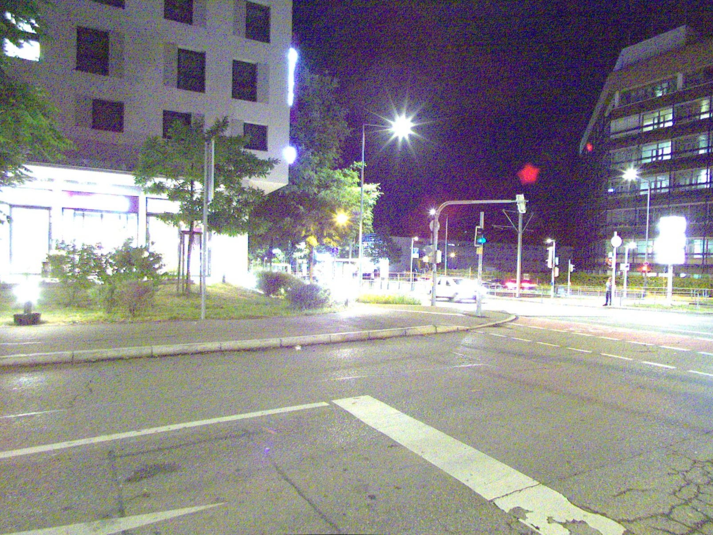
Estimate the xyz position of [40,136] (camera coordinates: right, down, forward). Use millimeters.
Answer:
(-5809, -2310, 7830)

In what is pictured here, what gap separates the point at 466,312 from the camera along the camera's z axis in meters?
14.6

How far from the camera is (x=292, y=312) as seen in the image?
10973 mm

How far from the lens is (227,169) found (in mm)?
14112

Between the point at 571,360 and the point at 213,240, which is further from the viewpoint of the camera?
the point at 213,240

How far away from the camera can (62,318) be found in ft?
27.2

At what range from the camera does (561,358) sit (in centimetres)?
756

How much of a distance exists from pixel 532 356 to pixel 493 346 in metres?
1.02

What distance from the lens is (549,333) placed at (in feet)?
35.3

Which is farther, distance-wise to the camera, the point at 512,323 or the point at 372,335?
the point at 512,323

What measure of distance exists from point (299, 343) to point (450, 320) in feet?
19.4

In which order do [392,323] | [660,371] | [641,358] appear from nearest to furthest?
[660,371] < [641,358] < [392,323]

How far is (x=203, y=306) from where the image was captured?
1128cm

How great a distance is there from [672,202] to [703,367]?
188 feet

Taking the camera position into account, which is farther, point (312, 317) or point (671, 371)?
point (312, 317)

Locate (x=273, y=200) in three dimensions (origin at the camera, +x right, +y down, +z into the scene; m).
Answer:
(-6.62, -5.11, 34.79)

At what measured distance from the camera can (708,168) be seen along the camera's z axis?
52.8 metres

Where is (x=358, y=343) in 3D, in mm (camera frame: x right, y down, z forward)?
(28, 1372, 8216)

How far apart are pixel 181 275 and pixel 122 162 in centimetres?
464

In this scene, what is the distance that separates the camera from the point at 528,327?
11.6 meters

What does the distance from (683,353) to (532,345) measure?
2.74m

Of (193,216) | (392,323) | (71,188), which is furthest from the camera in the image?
(71,188)

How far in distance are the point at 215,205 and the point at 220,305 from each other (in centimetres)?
312
